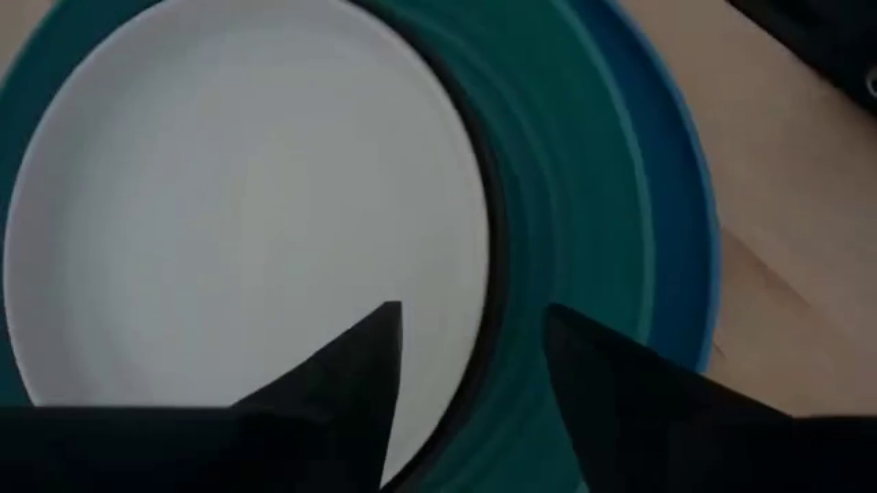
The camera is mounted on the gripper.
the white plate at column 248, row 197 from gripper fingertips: 14 cm
